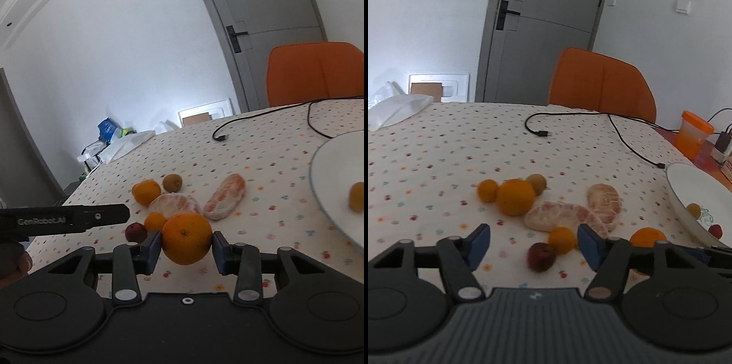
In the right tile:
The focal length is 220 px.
(1) teleop here, will the dark red fruit located at (541, 257) fit between the pads at 4.4 cm open?
Solution: yes
